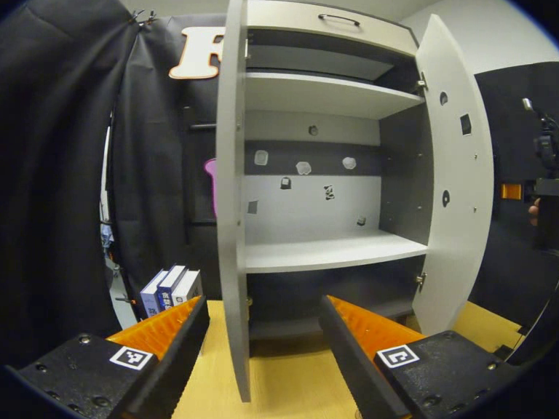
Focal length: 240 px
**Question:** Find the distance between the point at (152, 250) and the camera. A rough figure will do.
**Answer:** 0.70 m

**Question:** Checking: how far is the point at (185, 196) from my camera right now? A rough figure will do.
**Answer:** 0.70 m

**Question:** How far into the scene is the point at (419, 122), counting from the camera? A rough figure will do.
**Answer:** 0.50 m

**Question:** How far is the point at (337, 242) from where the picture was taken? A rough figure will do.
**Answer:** 0.61 m

